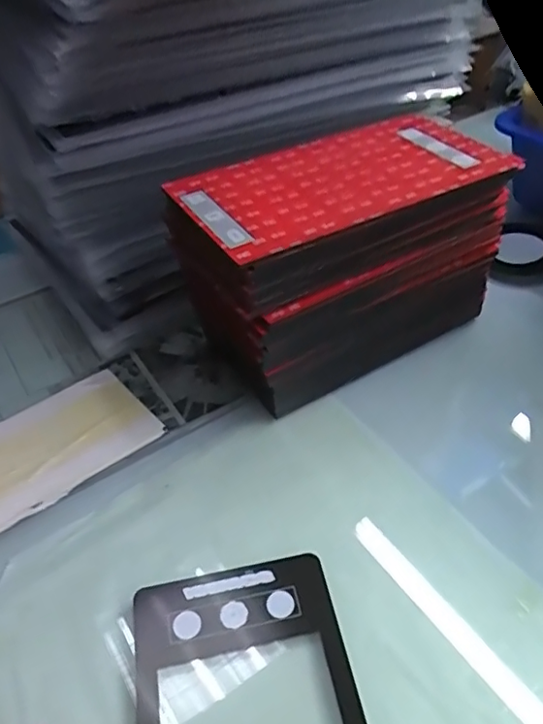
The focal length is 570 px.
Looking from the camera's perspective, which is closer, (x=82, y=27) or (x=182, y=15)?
(x=82, y=27)

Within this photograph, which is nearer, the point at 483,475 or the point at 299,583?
the point at 299,583

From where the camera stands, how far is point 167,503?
348mm

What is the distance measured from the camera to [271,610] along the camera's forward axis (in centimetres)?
29.2

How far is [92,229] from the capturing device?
387mm

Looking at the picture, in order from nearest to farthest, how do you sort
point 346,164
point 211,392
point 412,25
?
point 346,164 < point 211,392 < point 412,25

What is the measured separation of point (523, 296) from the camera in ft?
1.569

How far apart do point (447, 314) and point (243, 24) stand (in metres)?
0.248

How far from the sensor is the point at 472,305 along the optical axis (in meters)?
0.448

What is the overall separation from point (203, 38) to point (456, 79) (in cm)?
22.4

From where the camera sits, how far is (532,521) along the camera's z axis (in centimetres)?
42.9

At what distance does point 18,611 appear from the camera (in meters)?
0.299

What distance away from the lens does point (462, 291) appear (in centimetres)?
42.1

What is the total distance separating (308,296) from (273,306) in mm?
25

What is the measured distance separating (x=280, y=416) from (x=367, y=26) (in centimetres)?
30.6

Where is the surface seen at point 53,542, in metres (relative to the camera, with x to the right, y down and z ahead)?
(-0.125, 0.104, 0.329)

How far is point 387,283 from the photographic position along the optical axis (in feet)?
1.200

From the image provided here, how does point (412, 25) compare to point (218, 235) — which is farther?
point (412, 25)

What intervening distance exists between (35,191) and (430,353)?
303 millimetres

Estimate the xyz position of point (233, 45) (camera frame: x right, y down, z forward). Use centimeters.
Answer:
(-2.5, -20.9, 37.8)

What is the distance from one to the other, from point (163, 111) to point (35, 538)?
26.9cm

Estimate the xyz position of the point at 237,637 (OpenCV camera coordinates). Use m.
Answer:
(-0.017, 0.137, 0.285)

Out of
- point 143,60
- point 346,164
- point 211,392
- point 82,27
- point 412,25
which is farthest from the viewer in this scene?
point 412,25
